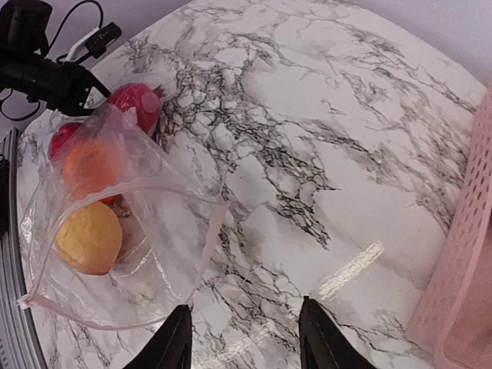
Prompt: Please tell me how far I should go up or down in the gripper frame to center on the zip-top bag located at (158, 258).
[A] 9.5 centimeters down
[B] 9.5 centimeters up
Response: A

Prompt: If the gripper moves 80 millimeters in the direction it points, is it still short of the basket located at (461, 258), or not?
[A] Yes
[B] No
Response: B

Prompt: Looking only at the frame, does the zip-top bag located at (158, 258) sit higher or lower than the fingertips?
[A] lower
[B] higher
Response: B

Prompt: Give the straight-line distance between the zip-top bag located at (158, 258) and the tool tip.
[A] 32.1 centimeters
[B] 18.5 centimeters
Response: B

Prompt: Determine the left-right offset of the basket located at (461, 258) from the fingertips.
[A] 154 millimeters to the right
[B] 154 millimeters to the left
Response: A

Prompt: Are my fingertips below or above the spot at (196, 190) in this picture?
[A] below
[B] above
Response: A

